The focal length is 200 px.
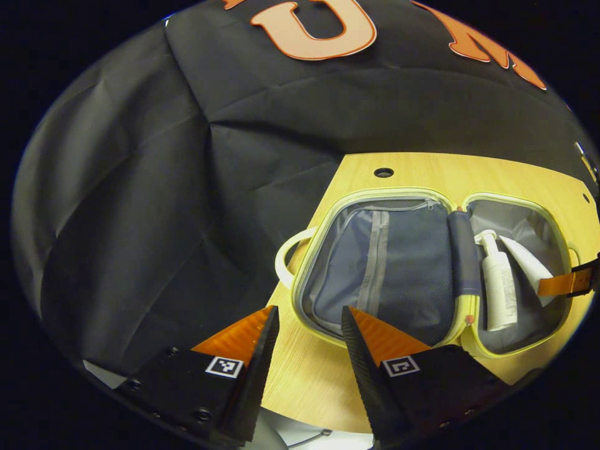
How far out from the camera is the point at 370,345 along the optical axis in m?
0.083

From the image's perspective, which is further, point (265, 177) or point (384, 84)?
point (265, 177)

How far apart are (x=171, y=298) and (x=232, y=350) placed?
0.682 metres

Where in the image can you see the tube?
[527,265]

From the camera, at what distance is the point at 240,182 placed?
2.371ft

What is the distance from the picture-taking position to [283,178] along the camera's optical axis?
74.6 cm

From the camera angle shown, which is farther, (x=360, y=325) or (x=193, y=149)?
(x=193, y=149)

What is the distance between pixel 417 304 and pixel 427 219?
180 mm

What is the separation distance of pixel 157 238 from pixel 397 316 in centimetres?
67.6

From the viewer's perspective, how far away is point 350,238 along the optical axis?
0.359m

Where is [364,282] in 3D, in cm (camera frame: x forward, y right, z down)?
(27.3, 9.5, 9.7)

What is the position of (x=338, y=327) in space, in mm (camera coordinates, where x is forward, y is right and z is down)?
(231, 50, 155)

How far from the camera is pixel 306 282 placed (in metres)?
0.281

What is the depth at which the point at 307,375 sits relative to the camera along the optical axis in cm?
21.4

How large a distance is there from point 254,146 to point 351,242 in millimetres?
549

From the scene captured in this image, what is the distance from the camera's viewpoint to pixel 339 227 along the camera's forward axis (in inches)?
15.08

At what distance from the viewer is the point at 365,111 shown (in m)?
0.472

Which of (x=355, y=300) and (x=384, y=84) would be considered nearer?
(x=355, y=300)
